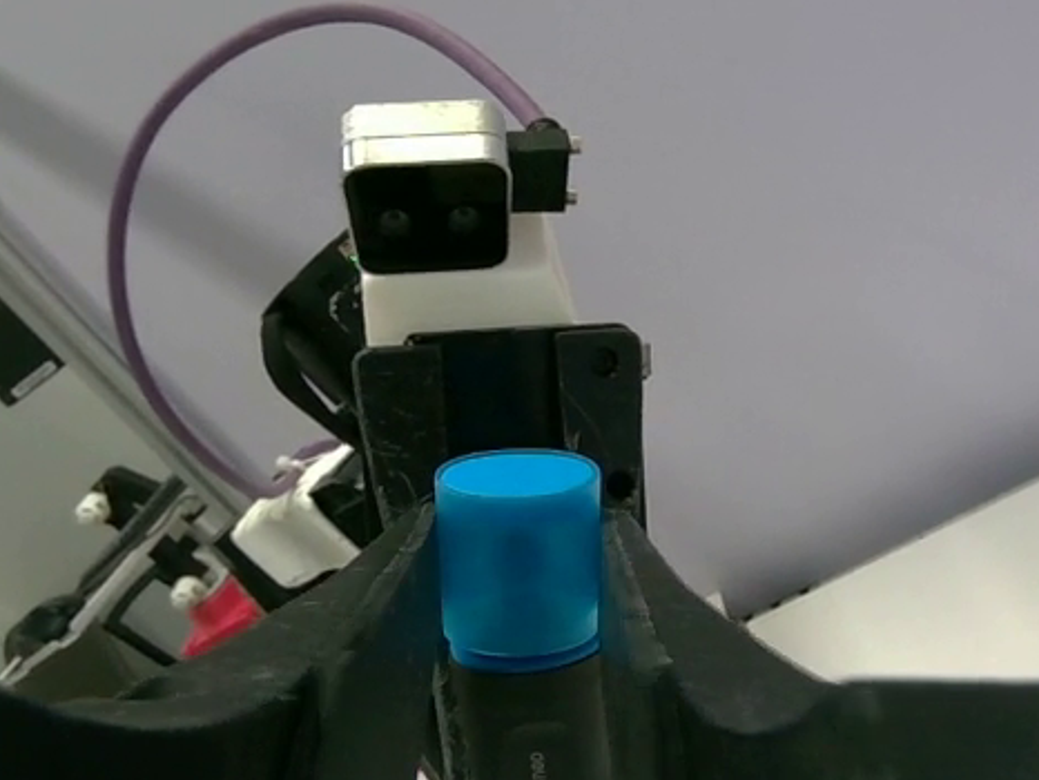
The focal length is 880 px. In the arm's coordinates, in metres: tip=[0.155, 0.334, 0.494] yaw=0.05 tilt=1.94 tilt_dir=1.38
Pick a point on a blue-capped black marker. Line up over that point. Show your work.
Blue-capped black marker: at (520, 511)
Going straight down, the gripper lands at: (518, 529)
Gap right in the image: about 0.008 m
Gap up in the image: about -0.015 m, ignoring height (the point only appears above the landing spot because of the viewpoint)
Image right, in the arm's axes = (cos(yaw), sin(yaw)) = (cos(0.05), sin(0.05)) = (0.999, 0.050)
Image up, in the arm's axes = (-sin(yaw), cos(yaw)) = (-0.050, 0.999)
Move = gap right * image right + gap up * image up = 0.008 * (0.999, 0.050) + (-0.015) * (-0.050, 0.999) = (0.009, -0.015) m
Target = tip + move = (0.155, 0.334) + (0.009, -0.015) = (0.164, 0.319) m
Length of the move = sqrt(0.009^2 + (-0.015)^2) = 0.017 m
Lined up before moving (within 0.02 m)? 0.017 < 0.02, so yes
